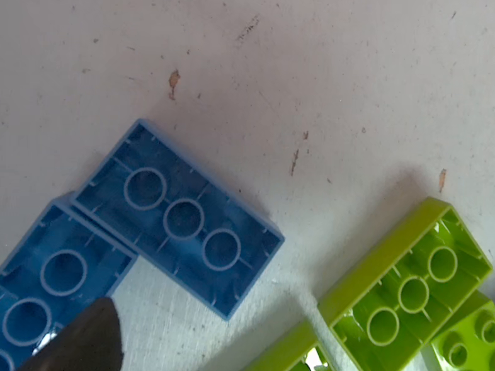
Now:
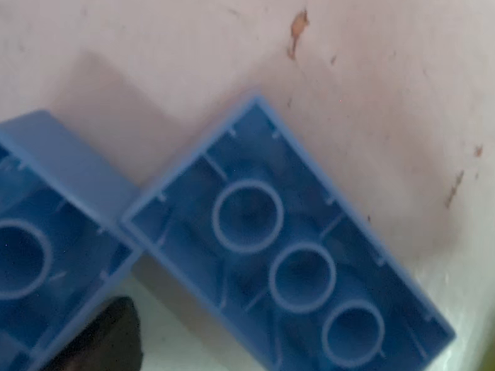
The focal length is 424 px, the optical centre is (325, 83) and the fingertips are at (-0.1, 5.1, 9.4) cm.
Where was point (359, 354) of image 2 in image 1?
[227, 262]
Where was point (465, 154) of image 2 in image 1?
[297, 139]
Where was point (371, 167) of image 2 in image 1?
[235, 157]
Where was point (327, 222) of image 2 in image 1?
[201, 190]
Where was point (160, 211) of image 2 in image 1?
[95, 195]
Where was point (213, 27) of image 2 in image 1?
[120, 90]
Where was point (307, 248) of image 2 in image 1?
[184, 201]
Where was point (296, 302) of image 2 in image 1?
[181, 235]
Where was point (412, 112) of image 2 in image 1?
[257, 118]
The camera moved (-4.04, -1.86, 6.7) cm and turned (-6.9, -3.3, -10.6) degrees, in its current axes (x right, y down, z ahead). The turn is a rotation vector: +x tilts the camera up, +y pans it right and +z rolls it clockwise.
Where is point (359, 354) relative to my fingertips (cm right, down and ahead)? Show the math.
In image 1: (227, 262)
Lens distortion: small
With the camera's turn undone = (227, 262) rotated by (6.9, 3.3, 10.6) degrees = (231, 185)
Shift in y = 185 - 354 = -169 px
Pixels from centre = 185 - 83 = 102 px
Depth = (focal length * move down - pixels from centre * move ahead) / shift = (424 * (-1.86) - 102 * 6.7) / (-169) = (-788.64 - 683.4) / (-169) = -1472.04 / (-169) = 8.7 cm
Right of the camera ~ 0.7 cm
Down from the camera ~ 5.2 cm
From the fingertips = (right, down, depth) - fingertips = (0.7, 5.2, 8.7) - (-0.1, 5.1, 9.4) = (0.8, 0.1, -0.7) cm
If I closed now, would that point be between the fingertips? yes
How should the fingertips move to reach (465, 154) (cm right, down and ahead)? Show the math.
In image 1: (297, 139)
Lens distortion: small
With the camera's turn undone = (297, 139) rotated by (6.9, 3.3, 10.6) degrees = (316, 84)
Shift in x = 316 - 465 = -149 px
Pixels from centre = 316 - 325 = -9 px
Depth = (focal length * move right - pixels from centre * move ahead) / shift = (424 * (-4.04) - (-9) * 6.7) / (-149) = (-1712.96 - (-60.3)) / (-149) = -1652.66 / (-149) = 11.1 cm
Right of the camera ~ 3.7 cm
Down from the camera ~ 1.7 cm
From the fingertips = (right, down, depth) - fingertips = (3.7, 1.7, 11.1) - (-0.1, 5.1, 9.4) = (3.8, -3.4, 1.7) cm
If I closed now, would that point be between the fingertips? no
